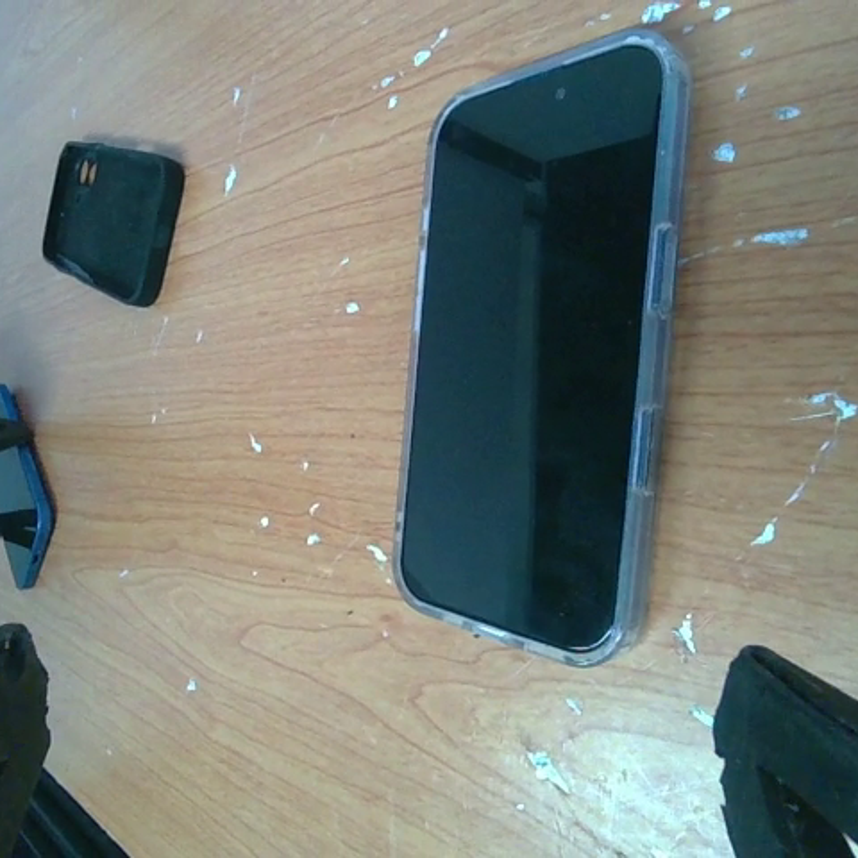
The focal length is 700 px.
The horizontal direction the black case at pixel (115, 204) must move in the image to reach the phone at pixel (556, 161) is right.
Pushing the black case at pixel (115, 204) to the phone moves it, in depth from the camera, closer
